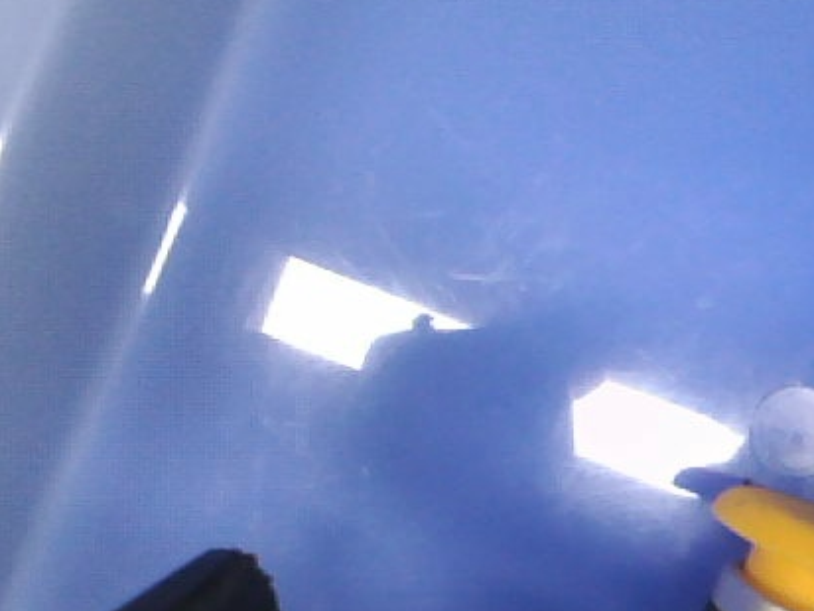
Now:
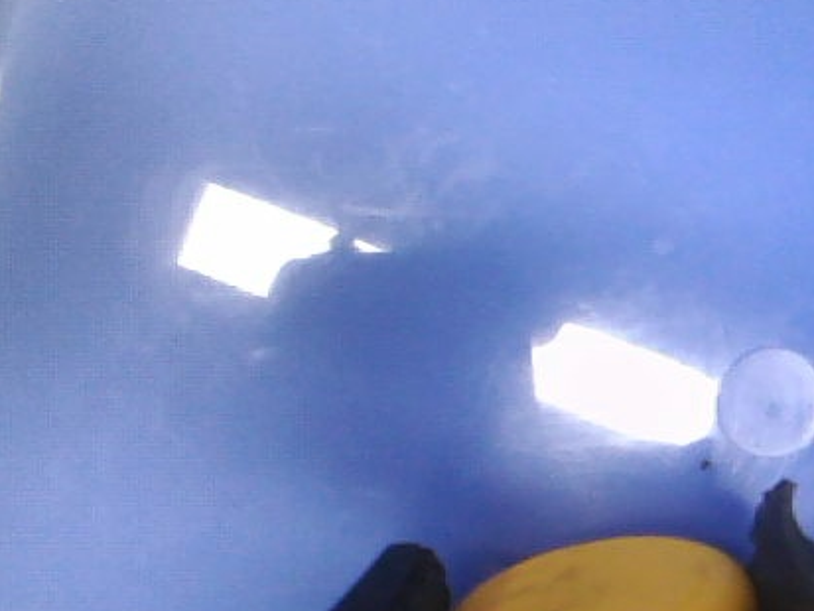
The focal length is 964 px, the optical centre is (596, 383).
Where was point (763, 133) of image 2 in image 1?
[787, 209]
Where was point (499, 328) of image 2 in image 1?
[571, 369]
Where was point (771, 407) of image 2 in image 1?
[795, 435]
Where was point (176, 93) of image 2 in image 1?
[323, 188]
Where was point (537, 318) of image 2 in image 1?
[601, 361]
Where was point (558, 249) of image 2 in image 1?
[619, 305]
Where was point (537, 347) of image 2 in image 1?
[601, 385]
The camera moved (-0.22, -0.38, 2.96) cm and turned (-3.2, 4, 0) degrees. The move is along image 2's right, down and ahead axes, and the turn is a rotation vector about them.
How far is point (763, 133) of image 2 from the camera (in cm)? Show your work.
Same point in image 1: (787, 209)
Lens distortion: small
With the camera's turn undone = (787, 209) rotated by (3.2, -4, 0) degrees = (720, 155)
Parallax in x = 720 - 763 = -43 px
Pixels from centre = 720 - 596 = 124 px
Depth = (focal length * move right - pixels from centre * move ahead) / parallax = (964 * (-0.22) - 124 * 2.96) / (-43) = (-212.08 - 367.04) / (-43) = -579.12 / (-43) = 13.5 cm
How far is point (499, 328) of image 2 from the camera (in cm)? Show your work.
Same point in image 1: (571, 369)
Lens distortion: small
With the camera's turn undone = (571, 369) rotated by (3.2, -4, 0) degrees = (503, 315)
Parallax in y = 315 - 328 = -13 px
Pixels from centre = 315 - 383 = -68 px
Depth = (focal length * move down - pixels from centre * move ahead) / parallax = (964 * (-0.38) - (-68) * 2.96) / (-13) = (-366.32 - (-201.28)) / (-13) = -165.04 / (-13) = 12.7 cm
